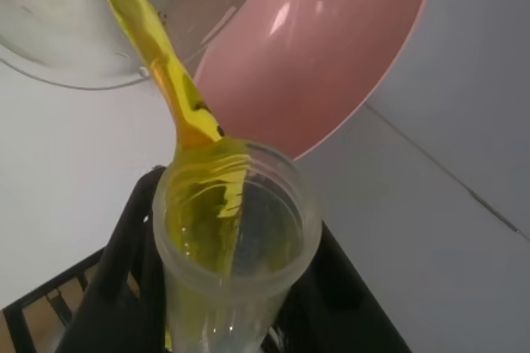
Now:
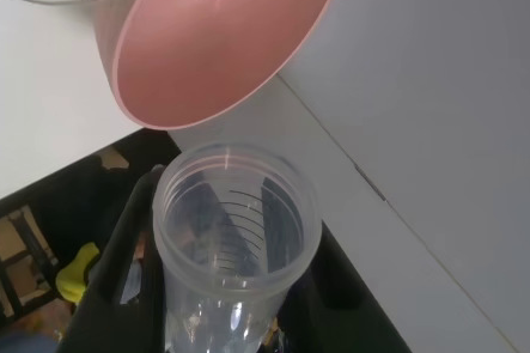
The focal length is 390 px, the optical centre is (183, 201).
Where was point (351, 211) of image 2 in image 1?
[471, 244]
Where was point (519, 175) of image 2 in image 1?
out of view
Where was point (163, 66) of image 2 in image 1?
[237, 114]
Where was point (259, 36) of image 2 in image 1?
[338, 69]
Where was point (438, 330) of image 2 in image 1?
out of view
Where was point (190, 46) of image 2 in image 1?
[264, 89]
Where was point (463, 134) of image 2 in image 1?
out of view
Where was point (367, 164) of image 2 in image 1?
[487, 190]
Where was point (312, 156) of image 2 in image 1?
[414, 184]
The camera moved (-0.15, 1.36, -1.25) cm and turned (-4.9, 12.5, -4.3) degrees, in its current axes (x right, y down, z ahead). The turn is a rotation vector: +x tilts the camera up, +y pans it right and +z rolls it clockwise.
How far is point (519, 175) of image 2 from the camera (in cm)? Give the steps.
In image 1: out of view, so can't triangulate
Depth by eye ≈ 25.1 cm
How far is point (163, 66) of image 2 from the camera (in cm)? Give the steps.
In image 1: (237, 114)
Lens distortion: small
With the camera's turn undone = (237, 114) rotated by (4.9, -12.5, 4.3) degrees = (160, 80)
Disparity in y = 80 - 66 = 14 px
Pixels from centre = 80 - 201 = -121 px
Depth = (focal length * move down - pixels from centre * move ahead) / disparity = (390 * 1.36 - (-121) * (-1.25)) / 14 = (530.4 - 151.25) / 14 = 379.15 / 14 = 27.1 cm
